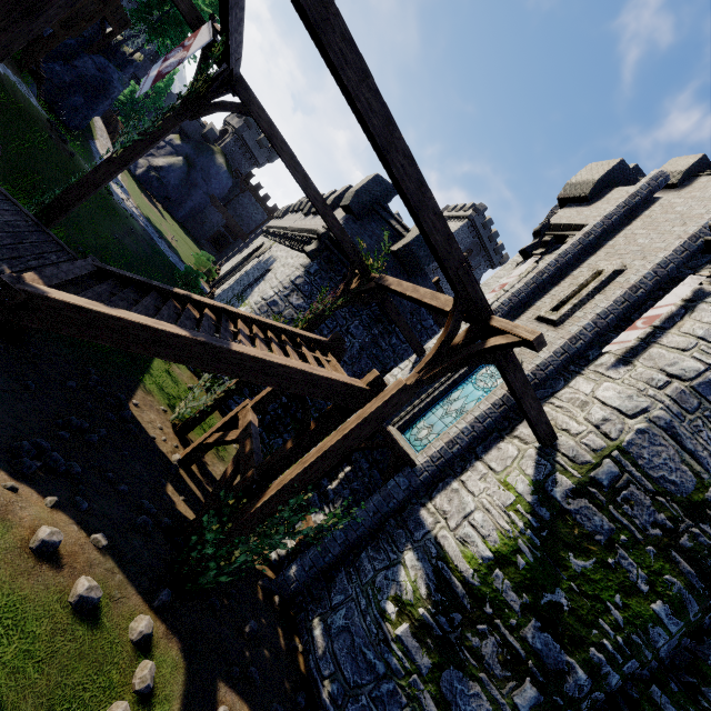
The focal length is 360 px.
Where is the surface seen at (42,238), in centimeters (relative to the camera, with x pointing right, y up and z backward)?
(-603, 226, -685)

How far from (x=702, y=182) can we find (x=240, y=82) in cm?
1901

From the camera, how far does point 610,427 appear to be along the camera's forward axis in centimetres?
723

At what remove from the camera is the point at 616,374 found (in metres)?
7.89

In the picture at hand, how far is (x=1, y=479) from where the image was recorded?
4.33 meters

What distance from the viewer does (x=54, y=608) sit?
3.84m

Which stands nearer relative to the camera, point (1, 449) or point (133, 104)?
point (1, 449)

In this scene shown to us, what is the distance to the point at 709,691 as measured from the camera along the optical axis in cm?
630

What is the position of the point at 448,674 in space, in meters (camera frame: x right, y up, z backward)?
(1.71, -5.88, -6.55)

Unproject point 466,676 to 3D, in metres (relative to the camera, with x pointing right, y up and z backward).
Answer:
(2.02, -5.86, -6.50)

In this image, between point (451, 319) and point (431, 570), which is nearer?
point (451, 319)

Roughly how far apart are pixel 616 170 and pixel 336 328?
1172cm

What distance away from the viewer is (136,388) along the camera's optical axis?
1084 cm

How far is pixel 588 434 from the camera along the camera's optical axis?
7312mm

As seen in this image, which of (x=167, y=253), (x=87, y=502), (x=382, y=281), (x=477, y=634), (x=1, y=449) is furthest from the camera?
(x=167, y=253)

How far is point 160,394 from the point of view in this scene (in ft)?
38.7

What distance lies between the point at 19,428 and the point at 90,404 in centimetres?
259

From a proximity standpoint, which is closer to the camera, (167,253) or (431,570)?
(431,570)

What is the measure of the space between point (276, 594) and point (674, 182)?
2236 centimetres

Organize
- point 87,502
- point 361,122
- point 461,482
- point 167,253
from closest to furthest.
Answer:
point 361,122, point 87,502, point 461,482, point 167,253

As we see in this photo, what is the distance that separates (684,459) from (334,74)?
28.8ft

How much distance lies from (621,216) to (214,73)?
12268 mm

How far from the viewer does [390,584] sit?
7418 millimetres
